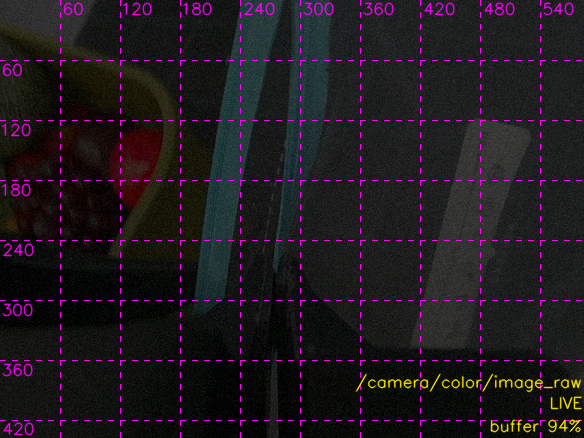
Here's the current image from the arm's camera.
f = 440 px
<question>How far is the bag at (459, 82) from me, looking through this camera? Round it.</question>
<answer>Maybe 16 in.</answer>
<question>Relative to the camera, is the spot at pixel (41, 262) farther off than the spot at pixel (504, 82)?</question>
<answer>No.</answer>
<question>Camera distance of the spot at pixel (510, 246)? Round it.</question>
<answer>That's 14 in.</answer>
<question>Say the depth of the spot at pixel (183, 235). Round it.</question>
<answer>Roughly 13 in.</answer>
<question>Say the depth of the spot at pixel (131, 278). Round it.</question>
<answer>I'd estimate 7 in.</answer>
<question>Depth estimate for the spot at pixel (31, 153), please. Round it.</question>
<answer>Looks like 18 in.</answer>
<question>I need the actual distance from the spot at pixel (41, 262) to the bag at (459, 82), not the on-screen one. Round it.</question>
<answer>Around 15 in.</answer>
